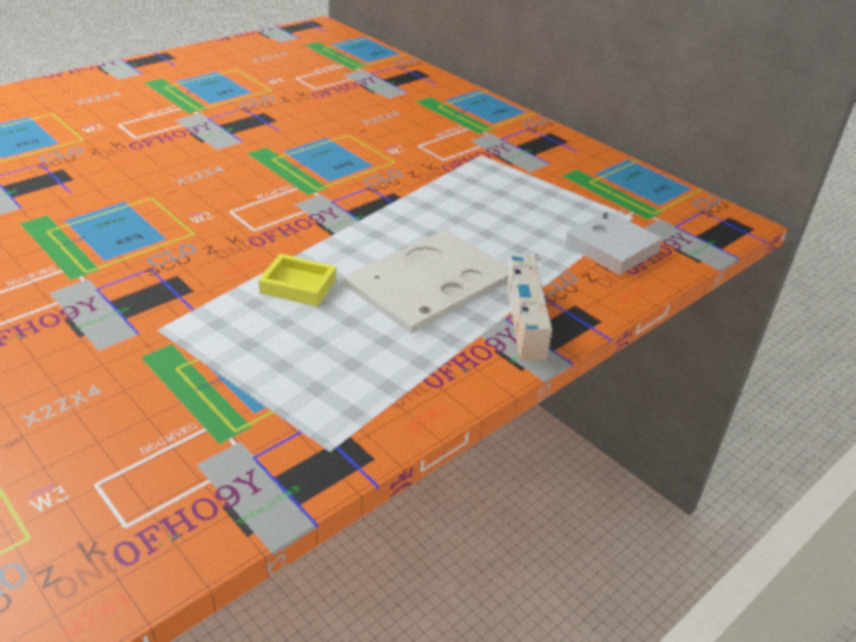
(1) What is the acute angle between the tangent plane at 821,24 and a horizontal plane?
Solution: 90 deg
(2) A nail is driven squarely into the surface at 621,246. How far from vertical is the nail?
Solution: 0 deg
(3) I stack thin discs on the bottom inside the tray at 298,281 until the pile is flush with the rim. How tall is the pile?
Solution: 1.3 cm
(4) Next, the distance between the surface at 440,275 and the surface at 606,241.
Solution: 23.0 cm
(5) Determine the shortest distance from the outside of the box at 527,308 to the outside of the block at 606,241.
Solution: 11.1 cm
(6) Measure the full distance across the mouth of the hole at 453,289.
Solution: 3.0 cm
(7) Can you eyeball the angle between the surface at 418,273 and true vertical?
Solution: 85 deg
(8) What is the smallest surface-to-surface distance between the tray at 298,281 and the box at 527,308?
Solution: 21.0 cm
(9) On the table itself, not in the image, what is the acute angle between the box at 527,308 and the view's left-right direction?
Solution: 88 deg
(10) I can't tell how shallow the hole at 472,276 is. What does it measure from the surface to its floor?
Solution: 0.5 cm
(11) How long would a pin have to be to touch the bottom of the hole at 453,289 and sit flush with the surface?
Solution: 0.8 cm
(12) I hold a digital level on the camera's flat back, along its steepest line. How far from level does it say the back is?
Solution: 52 deg
